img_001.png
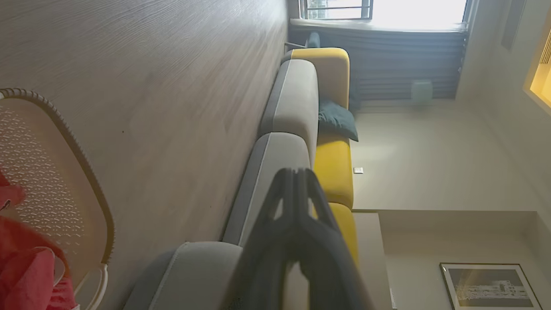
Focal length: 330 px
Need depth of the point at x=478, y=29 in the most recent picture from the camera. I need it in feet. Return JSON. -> {"answer_ft": 10.8}
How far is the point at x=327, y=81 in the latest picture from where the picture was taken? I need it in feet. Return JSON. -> {"answer_ft": 9.9}
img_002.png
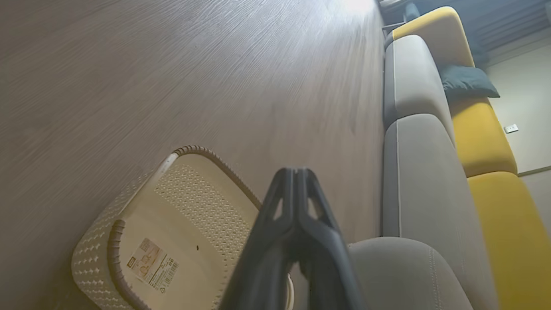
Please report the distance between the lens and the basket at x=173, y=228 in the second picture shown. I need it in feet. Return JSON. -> {"answer_ft": 1.9}
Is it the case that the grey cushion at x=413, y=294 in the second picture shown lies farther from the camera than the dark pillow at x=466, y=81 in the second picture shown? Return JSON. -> {"answer": false}
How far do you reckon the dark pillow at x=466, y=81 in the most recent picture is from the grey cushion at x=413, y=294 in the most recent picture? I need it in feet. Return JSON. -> {"answer_ft": 7.7}
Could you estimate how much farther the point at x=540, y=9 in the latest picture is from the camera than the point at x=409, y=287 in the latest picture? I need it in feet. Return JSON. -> {"answer_ft": 7.2}
